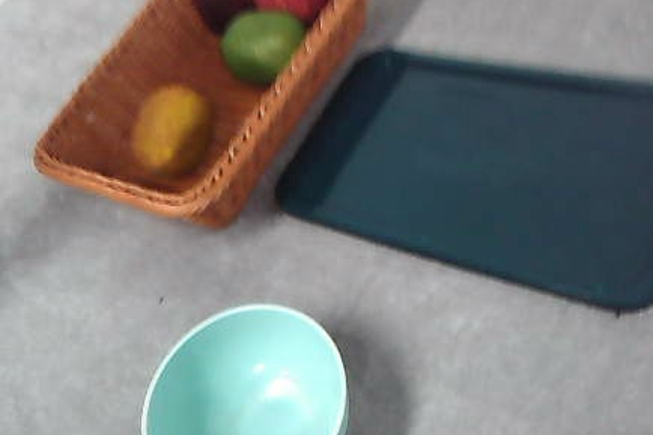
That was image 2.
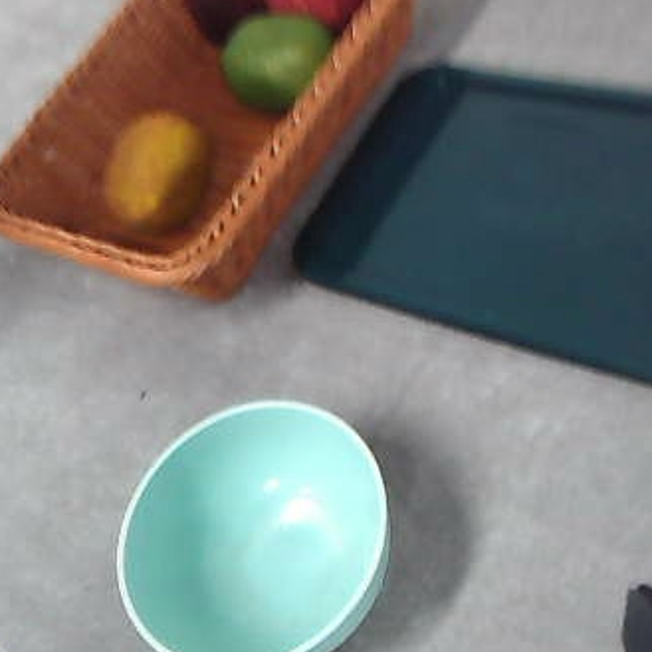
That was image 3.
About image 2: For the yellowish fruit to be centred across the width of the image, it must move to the right.
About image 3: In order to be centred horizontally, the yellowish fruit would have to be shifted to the right.
